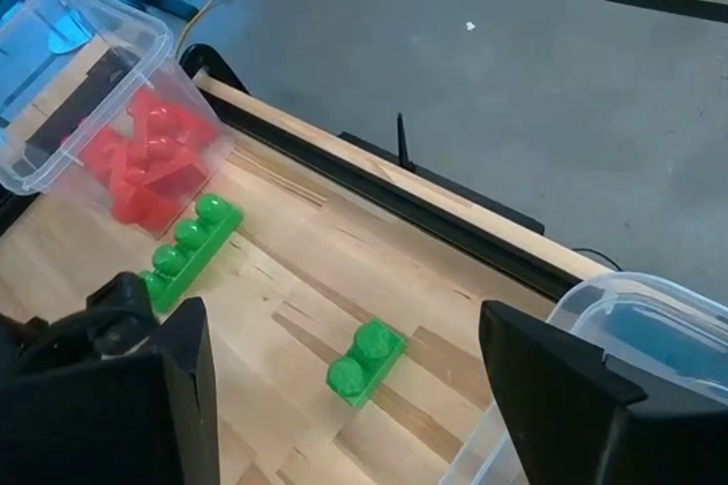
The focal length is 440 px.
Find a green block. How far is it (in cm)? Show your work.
Pixel: (357, 371)
Endpoints: (338, 395), (389, 329)
Span in pixels = sqrt((389 - 338)**2 + (395 - 329)**2) = 83 px
Real span ~ 6.0 cm
Distance = focal length * real span / span in pixels = 440 * 6.0 / 83 = 31.8 cm
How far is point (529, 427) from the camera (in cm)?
8.4
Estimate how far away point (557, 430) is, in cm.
7.5
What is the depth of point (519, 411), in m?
0.088
